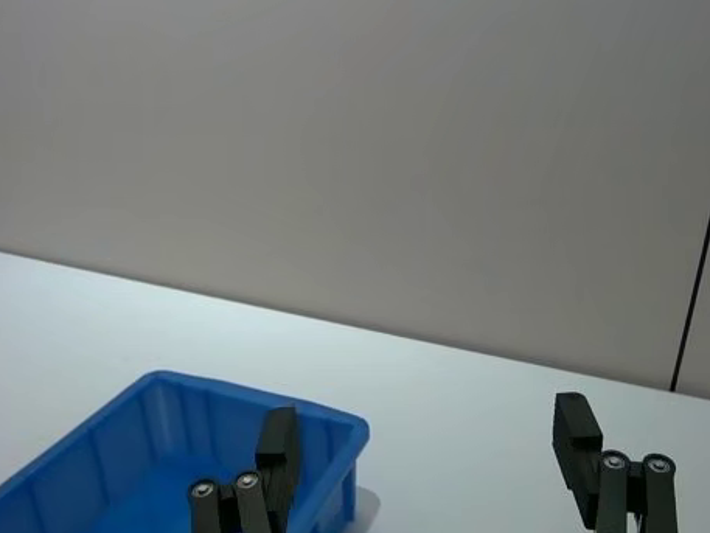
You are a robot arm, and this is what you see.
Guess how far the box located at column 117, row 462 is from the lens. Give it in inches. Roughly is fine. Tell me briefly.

17 in.

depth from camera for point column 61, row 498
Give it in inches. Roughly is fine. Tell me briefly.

The depth is 15 in.

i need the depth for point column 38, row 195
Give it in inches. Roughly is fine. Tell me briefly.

Somewhere near 32 in.

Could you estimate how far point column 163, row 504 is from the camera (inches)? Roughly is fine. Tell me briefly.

Roughly 17 in from the viewpoint.

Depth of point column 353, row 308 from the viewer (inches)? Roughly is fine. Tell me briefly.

About 26 in from the camera.

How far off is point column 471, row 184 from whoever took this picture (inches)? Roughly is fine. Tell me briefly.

That's 22 in.

